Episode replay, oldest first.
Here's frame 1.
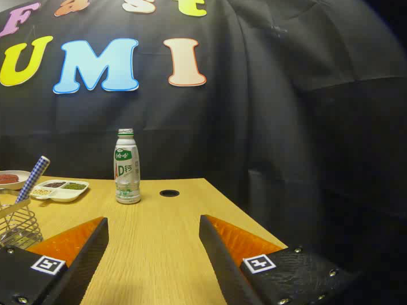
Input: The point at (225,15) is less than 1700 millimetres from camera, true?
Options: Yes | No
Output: Yes
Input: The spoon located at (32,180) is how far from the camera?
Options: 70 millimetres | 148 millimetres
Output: 148 millimetres
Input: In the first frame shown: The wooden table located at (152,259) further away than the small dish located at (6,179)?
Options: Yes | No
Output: No
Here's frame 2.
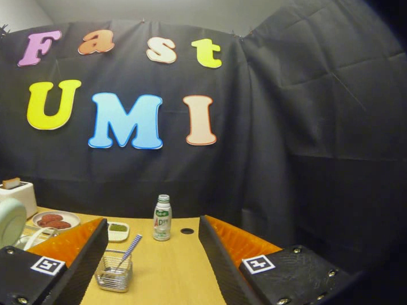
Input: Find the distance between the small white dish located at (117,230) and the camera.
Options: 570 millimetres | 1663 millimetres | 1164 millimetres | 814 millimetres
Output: 570 millimetres
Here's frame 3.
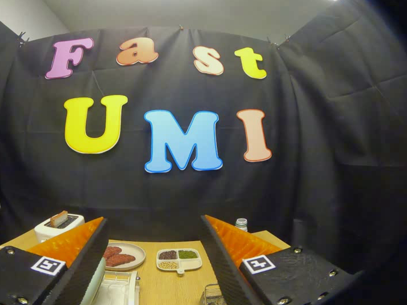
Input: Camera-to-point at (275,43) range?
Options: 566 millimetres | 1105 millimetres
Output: 1105 millimetres
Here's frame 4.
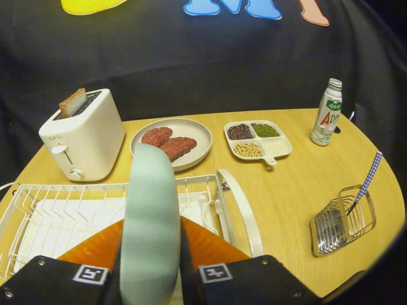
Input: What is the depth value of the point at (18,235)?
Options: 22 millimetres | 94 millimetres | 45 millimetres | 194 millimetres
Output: 194 millimetres
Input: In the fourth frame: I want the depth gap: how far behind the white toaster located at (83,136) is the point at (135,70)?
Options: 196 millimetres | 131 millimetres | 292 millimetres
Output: 196 millimetres
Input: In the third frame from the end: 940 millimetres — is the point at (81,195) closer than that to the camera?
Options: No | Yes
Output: Yes
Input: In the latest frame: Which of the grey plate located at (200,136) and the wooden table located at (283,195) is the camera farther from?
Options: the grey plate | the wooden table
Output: the grey plate
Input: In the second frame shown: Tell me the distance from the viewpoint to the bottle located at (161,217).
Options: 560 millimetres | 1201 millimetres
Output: 560 millimetres
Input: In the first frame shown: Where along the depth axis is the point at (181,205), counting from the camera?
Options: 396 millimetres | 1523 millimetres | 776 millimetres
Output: 396 millimetres
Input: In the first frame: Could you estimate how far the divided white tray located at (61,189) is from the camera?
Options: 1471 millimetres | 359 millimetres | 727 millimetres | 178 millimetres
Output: 359 millimetres
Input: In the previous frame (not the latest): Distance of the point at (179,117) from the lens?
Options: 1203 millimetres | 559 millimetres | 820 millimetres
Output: 820 millimetres
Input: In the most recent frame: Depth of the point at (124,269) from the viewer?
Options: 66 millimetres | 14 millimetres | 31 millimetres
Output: 66 millimetres
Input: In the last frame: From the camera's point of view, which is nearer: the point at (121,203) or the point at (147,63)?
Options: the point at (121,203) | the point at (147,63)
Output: the point at (121,203)
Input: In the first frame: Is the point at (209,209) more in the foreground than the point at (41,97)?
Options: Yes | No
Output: Yes
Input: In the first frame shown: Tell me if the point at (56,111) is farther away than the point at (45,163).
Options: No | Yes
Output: Yes
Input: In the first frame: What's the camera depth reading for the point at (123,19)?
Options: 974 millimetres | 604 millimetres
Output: 604 millimetres
